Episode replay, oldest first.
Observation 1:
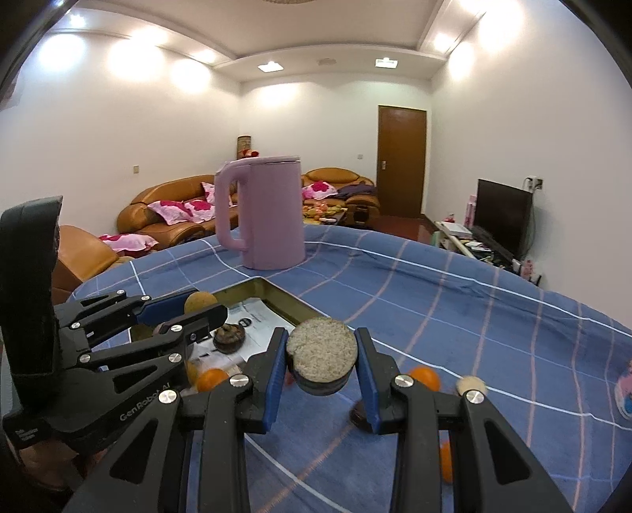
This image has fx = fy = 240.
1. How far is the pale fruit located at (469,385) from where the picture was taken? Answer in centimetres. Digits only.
17.8
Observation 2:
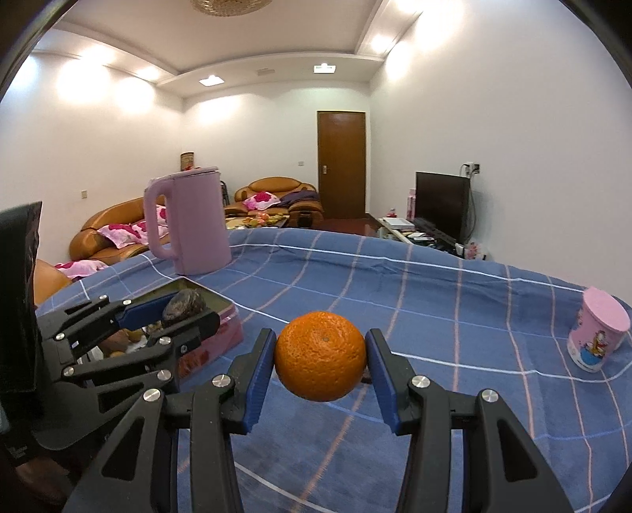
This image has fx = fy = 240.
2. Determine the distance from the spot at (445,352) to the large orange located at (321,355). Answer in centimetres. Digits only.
21.5
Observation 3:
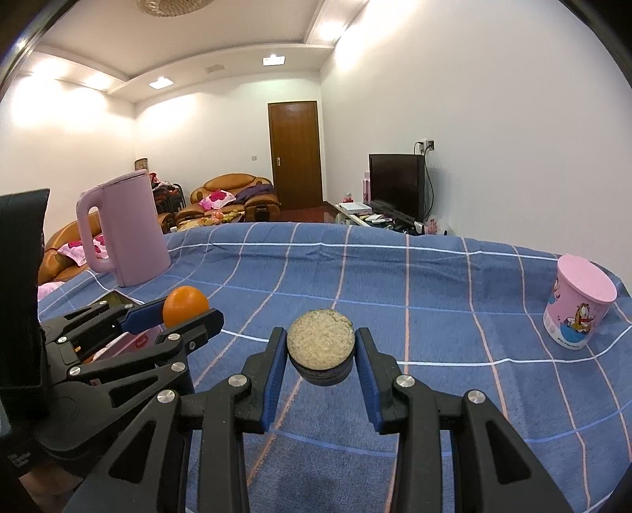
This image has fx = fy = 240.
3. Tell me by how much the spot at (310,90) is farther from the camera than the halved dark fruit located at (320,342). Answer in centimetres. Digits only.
340.3
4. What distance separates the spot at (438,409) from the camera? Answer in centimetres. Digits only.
6.2
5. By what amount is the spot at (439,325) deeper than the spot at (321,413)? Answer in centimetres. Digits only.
8.1
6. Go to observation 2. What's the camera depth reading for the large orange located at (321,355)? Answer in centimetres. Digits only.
10.0
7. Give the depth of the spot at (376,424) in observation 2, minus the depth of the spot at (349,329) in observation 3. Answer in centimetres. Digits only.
5.7
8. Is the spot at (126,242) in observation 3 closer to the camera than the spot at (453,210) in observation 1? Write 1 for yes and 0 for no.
1
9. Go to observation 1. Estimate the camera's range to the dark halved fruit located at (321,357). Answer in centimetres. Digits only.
10.3
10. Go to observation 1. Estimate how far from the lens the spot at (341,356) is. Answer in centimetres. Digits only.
10.4
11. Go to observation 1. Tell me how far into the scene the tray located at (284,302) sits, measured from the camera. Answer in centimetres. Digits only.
31.4
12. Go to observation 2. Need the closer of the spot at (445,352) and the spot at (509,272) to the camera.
spot at (445,352)
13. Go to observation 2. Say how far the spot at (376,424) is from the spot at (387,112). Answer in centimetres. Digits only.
373.5
